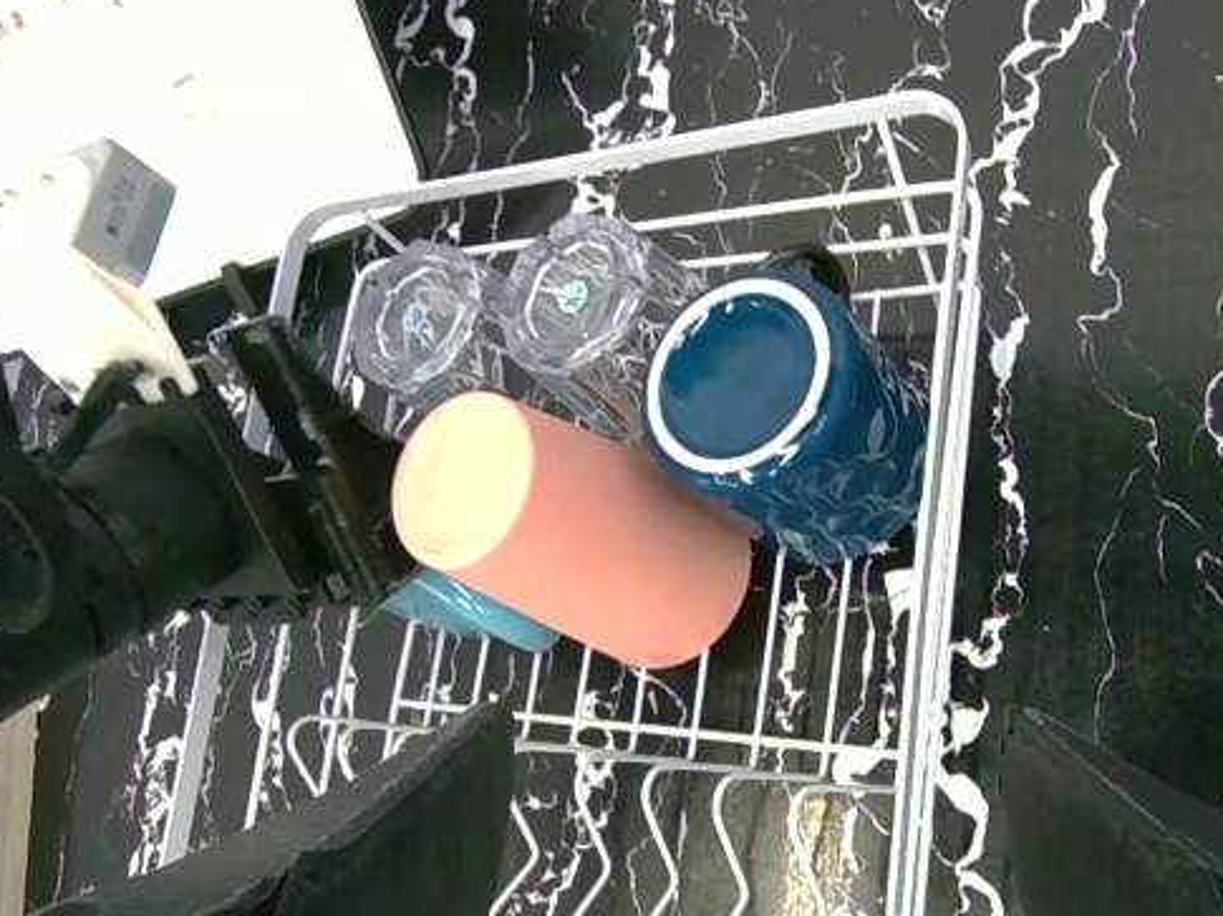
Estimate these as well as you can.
**Question:** To crop this photo so the navy mug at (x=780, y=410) stays in but the salmon-pink tumbler is cut off, which side should I trim from, left or right?
**Answer:** left

**Question:** If this image were mirrored top-to-bottom, would the navy mug then be to the right or left of the light blue cup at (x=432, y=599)?
**Answer:** right

